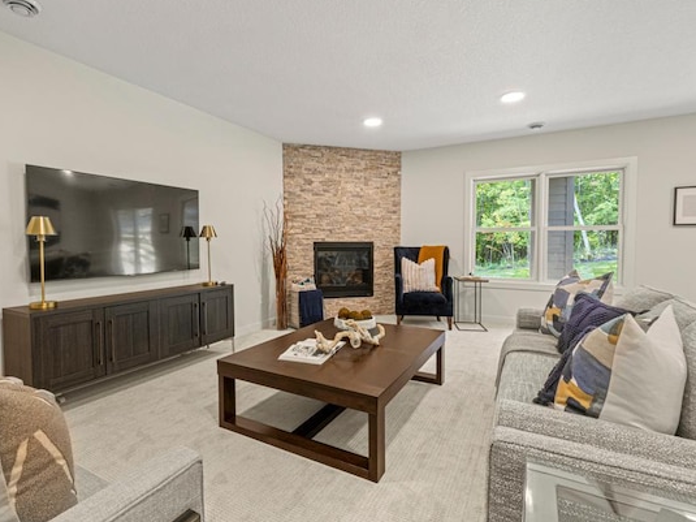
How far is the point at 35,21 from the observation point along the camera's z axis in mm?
2182

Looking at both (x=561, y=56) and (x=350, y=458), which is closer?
(x=350, y=458)

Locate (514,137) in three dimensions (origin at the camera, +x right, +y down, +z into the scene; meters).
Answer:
(2.18, -1.63, 4.79)

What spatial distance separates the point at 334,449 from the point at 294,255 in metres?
3.34

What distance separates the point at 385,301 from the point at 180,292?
10.5 feet

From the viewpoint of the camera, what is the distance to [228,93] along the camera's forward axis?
3.25 m

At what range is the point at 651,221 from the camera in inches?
167

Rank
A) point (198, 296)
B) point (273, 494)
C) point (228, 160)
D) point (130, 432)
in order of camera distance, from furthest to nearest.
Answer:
1. point (228, 160)
2. point (198, 296)
3. point (130, 432)
4. point (273, 494)

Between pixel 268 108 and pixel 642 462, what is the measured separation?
148 inches

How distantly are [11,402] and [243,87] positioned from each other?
311 centimetres

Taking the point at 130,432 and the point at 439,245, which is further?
the point at 439,245

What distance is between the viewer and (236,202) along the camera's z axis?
418 cm

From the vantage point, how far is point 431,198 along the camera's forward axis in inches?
211

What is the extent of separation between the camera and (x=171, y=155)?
11.2 feet

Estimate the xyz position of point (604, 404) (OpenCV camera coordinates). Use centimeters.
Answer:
(78, 43, 112)

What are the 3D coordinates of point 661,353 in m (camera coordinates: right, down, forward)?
(0.91, 0.27, 1.08)

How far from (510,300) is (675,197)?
6.81ft

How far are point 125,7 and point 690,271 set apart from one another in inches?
225

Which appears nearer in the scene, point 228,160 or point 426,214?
point 228,160

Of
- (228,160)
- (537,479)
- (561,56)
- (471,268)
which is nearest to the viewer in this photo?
(537,479)

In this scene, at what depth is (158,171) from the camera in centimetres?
331

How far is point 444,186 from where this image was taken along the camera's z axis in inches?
207

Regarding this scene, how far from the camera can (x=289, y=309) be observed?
459cm
